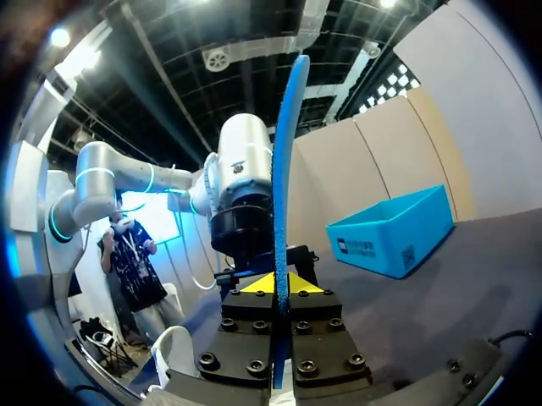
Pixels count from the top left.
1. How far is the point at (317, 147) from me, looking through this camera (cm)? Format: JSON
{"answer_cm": 200.0}
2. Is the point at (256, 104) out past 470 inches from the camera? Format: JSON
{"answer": false}
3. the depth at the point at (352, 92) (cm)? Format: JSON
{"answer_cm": 481.3}
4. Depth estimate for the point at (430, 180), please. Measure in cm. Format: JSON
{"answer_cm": 148.4}
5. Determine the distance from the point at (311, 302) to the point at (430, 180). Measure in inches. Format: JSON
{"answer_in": 86.6}
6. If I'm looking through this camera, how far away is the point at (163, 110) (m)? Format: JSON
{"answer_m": 3.425}
